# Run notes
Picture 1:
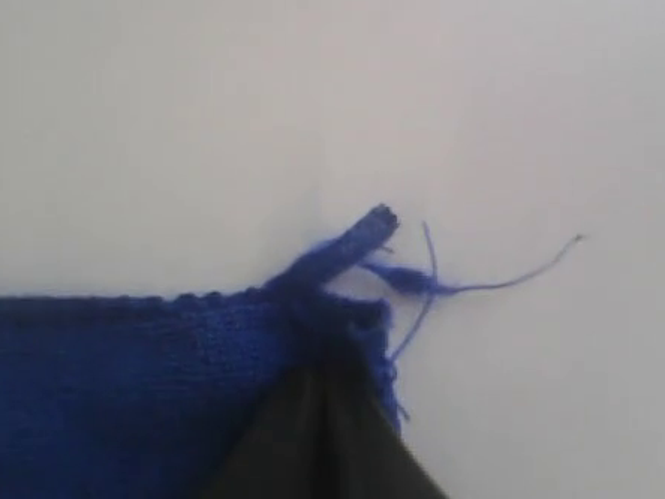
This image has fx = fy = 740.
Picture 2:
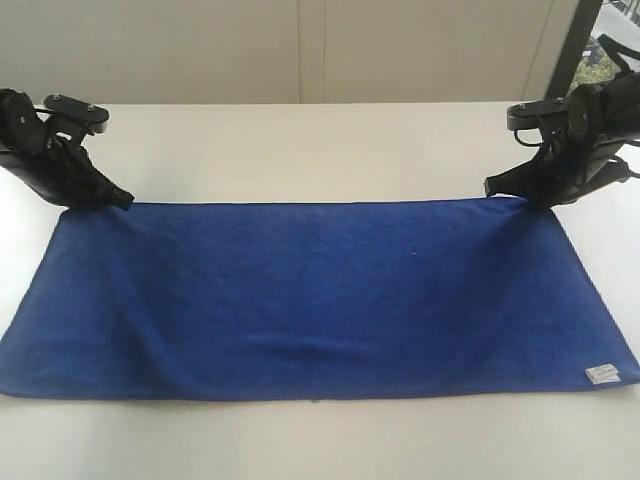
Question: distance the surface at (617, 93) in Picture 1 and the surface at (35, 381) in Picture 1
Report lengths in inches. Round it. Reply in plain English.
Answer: 5 inches

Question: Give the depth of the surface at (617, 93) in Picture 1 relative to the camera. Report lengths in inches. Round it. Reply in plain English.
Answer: 6 inches.

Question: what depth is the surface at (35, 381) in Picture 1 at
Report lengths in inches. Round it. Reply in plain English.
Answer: Its depth is about 5 inches.

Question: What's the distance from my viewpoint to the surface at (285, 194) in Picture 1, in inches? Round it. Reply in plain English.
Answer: Around 5 inches.

